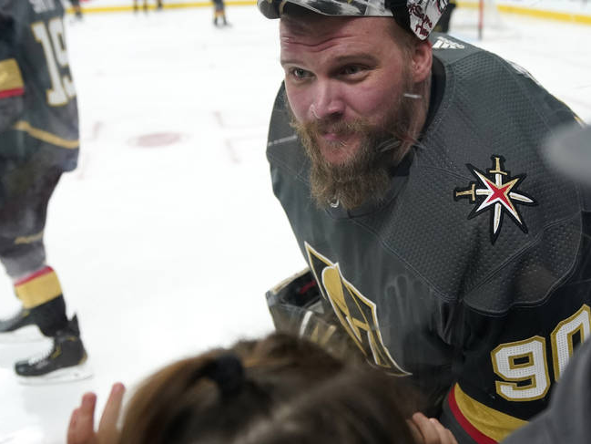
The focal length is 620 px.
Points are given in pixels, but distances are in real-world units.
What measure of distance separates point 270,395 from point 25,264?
78.4 inches

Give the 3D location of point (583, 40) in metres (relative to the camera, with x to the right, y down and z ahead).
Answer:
(2.78, -1.75, 5.67)

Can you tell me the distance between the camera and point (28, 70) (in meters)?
2.20

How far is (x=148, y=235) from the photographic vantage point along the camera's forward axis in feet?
10.6

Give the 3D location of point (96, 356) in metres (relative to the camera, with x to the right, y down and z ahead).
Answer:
(-0.71, 0.49, 2.38)

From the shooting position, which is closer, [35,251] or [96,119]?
[35,251]

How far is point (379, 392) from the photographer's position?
2.07 feet

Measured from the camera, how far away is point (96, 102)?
5790 millimetres

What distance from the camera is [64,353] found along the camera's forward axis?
7.59 feet

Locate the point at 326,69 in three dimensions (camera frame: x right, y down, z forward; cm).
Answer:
(5, -25, 102)

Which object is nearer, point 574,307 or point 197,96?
point 574,307

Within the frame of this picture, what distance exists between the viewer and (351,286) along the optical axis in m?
1.20

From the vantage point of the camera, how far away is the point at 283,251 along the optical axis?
2926 mm

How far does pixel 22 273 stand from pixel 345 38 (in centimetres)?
178

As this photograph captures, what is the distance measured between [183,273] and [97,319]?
0.41m

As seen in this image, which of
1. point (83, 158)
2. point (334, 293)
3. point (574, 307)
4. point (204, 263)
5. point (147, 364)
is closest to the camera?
point (574, 307)

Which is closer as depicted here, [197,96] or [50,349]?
[50,349]

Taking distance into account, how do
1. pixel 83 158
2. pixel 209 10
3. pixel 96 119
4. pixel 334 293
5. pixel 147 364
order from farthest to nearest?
pixel 209 10 → pixel 96 119 → pixel 83 158 → pixel 147 364 → pixel 334 293

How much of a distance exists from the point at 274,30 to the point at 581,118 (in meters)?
0.59

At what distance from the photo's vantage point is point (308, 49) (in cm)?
102

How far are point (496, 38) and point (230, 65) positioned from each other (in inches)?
108

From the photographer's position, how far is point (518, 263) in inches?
36.2

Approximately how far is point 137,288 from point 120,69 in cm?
506
